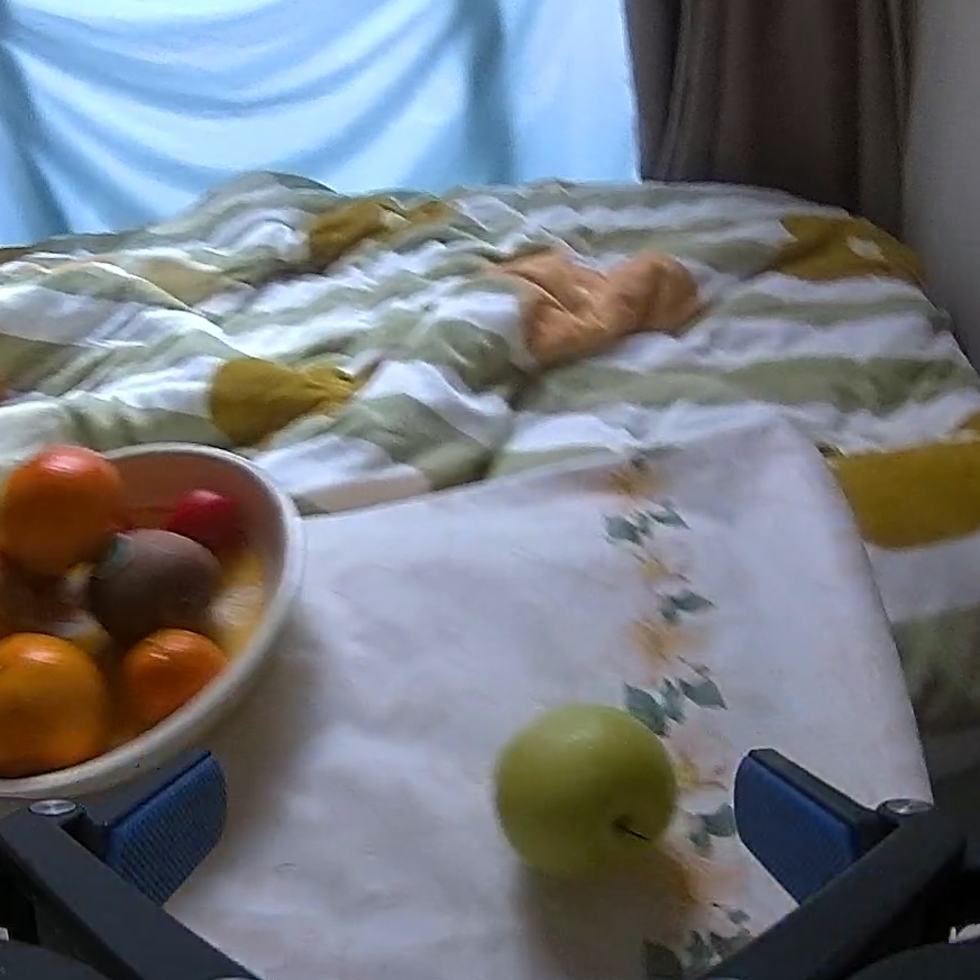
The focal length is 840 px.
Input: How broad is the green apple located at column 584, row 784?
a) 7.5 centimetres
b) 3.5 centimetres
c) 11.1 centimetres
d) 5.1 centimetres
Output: d
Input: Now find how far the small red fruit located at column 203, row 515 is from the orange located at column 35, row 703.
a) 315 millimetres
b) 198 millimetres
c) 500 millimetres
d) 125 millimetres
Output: d
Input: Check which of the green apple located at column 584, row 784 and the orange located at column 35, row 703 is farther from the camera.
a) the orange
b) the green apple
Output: a
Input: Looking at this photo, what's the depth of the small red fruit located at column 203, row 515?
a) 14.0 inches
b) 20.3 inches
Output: a
